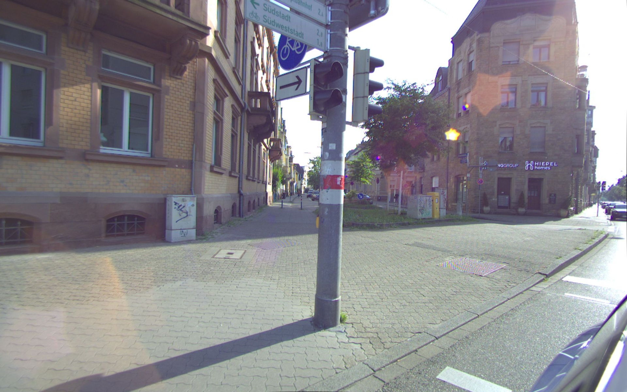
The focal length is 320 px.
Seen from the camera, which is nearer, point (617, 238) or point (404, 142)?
point (617, 238)

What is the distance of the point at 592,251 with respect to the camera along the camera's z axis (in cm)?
904

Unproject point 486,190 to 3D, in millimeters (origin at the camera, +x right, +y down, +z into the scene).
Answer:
(14971, -101, 27345)

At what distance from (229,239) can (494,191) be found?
26253 millimetres

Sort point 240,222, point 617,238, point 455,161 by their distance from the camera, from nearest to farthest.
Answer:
point 240,222
point 617,238
point 455,161

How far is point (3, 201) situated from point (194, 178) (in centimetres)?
361

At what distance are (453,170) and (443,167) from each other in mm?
1927

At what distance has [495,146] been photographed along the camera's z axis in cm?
2732

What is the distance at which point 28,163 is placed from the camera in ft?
19.4

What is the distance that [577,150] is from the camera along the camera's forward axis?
26757 mm

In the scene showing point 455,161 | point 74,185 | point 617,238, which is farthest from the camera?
point 455,161

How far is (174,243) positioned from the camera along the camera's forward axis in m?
7.22

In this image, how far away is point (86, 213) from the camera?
21.4ft

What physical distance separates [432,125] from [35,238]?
1665 centimetres

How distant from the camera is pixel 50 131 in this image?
612cm

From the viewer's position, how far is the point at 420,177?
131 feet

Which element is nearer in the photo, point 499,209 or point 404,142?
point 404,142

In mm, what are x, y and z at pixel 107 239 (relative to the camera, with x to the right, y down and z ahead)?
(-4252, 951, 6842)

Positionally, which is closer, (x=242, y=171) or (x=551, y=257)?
(x=551, y=257)

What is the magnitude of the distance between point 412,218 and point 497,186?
1769 centimetres

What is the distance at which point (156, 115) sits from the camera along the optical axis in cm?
760

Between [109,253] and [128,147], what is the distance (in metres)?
2.46

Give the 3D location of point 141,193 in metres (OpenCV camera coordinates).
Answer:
(-3.79, 0.02, 7.32)
